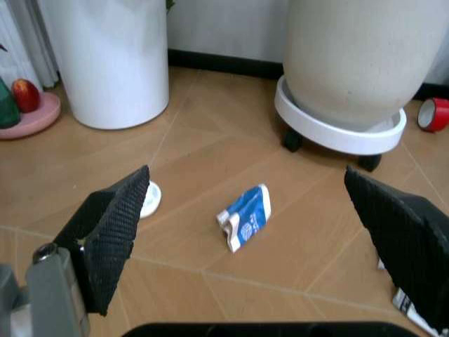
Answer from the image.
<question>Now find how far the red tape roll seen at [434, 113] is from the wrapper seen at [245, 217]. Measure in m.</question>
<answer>About 0.795m.</answer>
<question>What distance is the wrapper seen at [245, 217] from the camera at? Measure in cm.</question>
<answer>47.7cm from the camera.</answer>
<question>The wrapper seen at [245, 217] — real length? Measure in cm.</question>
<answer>Approximately 11.9cm.</answer>
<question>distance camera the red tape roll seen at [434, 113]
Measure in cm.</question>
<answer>78.3cm or so.</answer>
